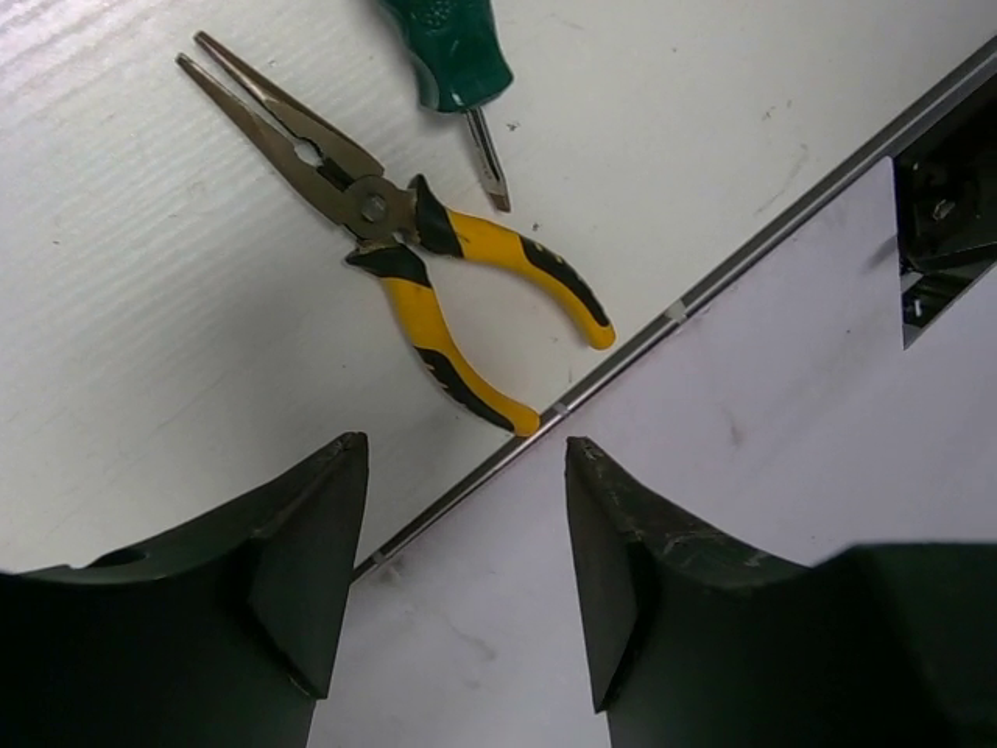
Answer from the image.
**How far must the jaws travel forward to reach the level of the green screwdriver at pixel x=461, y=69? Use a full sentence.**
The approach depth from the fingertips to the green screwdriver at pixel x=461, y=69 is about 8.8 cm.

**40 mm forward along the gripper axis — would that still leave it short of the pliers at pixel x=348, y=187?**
yes

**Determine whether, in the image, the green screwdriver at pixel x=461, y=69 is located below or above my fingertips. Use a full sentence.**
The green screwdriver at pixel x=461, y=69 appears above the fingertips in the image.

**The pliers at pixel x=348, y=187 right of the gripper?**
no

